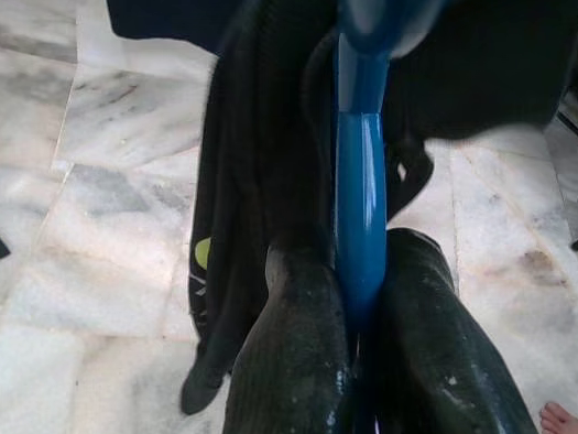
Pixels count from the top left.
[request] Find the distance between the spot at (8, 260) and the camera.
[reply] around 33.4 inches
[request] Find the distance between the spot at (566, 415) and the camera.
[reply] around 32.0 inches
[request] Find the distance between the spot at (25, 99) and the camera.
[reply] around 41.7 inches
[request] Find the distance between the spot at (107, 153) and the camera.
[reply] around 39.7 inches
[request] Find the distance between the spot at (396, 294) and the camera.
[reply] around 2.7 inches
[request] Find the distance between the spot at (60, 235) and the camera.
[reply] around 35.0 inches
